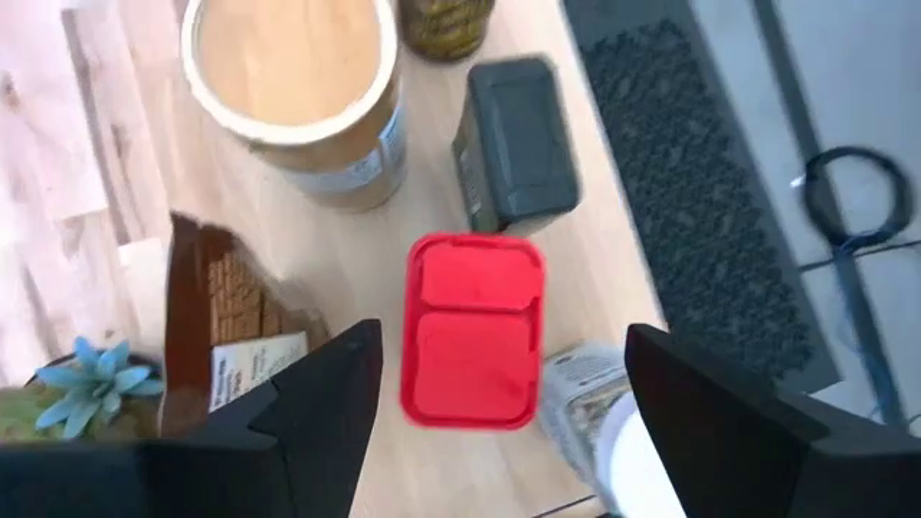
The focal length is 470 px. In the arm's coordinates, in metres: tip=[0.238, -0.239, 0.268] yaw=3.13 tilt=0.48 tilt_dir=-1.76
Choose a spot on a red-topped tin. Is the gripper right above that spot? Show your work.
Red-topped tin: at (472, 331)
Going straight down, the gripper lands at: (491, 338)
Gap right in the image ≈ -0.005 m
Gap up in the image ≈ 0.002 m
Image right, in the arm's axes = (cos(yaw), sin(yaw)) = (cos(3.13), sin(3.13)) = (-1.000, 0.012)
Image up, in the arm's axes = (-sin(yaw), cos(yaw)) = (-0.012, -1.000)
Move = gap right × image right + gap up × image up = -0.005 × (-1.000, 0.012) + 0.002 × (-0.012, -1.000) = (0.005, -0.002) m
Goal = tip + move = (0.238, -0.239) + (0.005, -0.002) = (0.243, -0.241) m
Distance to move = √(0.005² + (-0.002)²) = 0.005 m
Lined up (within 0.02 m)? 0.005 < 0.02, so yes
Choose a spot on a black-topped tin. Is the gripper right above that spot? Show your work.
Black-topped tin: at (518, 137)
Going straight down, the gripper lands at: (491, 338)
Gap right in the image ≈ 0.012 m
Gap up in the image ≈ 0.068 m
Image right, in the arm's axes = (cos(yaw), sin(yaw)) = (cos(3.13), sin(3.13)) = (-1.000, 0.012)
Image up, in the arm's axes = (-sin(yaw), cos(yaw)) = (-0.012, -1.000)
Move = gap right × image right + gap up × image up = 0.012 × (-1.000, 0.012) + 0.068 × (-0.012, -1.000) = (-0.013, -0.068) m
Goal = tip + move = (0.238, -0.239) + (-0.013, -0.068) = (0.225, -0.307) m
Distance to move = √((-0.013)² + (-0.068)²) = 0.069 m
Lined up (within 0.02 m)? 0.069 ≥ 0.02, so no
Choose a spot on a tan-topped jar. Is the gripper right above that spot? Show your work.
Tan-topped jar: at (295, 72)
Going straight down, the gripper lands at: (491, 338)
Gap right in the image ≈ -0.056 m
Gap up in the image ≈ 0.072 m
Image right, in the arm's axes = (cos(yaw), sin(yaw)) = (cos(3.13), sin(3.13)) = (-1.000, 0.012)
Image up, in the arm's axes = (-sin(yaw), cos(yaw)) = (-0.012, -1.000)
Move = gap right × image right + gap up × image up = -0.056 × (-1.000, 0.012) + 0.072 × (-0.012, -1.000) = (0.055, -0.073) m
Goal = tip + move = (0.238, -0.239) + (0.055, -0.073) = (0.293, -0.312) m
Distance to move = √(0.055² + (-0.073)²) = 0.091 m
Lined up (within 0.02 m)? 0.091 ≥ 0.02, so no
